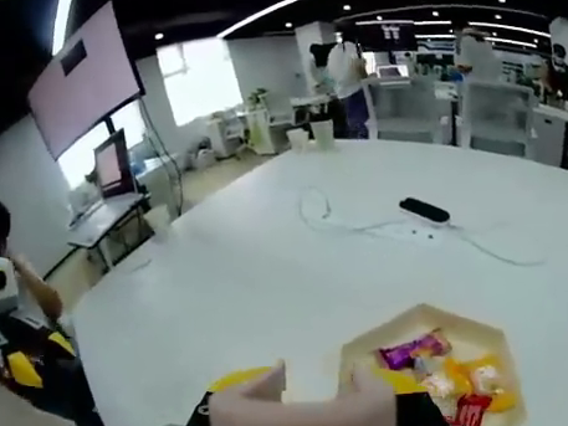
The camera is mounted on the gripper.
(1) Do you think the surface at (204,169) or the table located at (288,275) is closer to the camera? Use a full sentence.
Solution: Comparing how far the surface at (204,169) and the table located at (288,275) are from the camera, the nearer is the table located at (288,275).
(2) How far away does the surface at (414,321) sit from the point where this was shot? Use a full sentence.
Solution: The distance from the camera to the surface at (414,321) is 26.9cm.
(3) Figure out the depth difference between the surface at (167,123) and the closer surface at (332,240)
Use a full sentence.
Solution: Relative to the surface at (332,240), the surface at (167,123) is further back by 382.9cm.
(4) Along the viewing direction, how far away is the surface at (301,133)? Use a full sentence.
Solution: The surface at (301,133) sits 105.9cm from the camera.
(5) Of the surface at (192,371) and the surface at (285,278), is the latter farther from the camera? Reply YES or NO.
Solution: YES
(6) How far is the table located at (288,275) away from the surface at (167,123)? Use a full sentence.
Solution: A string stretched from the table located at (288,275) to the surface at (167,123) would measure 479.7cm.
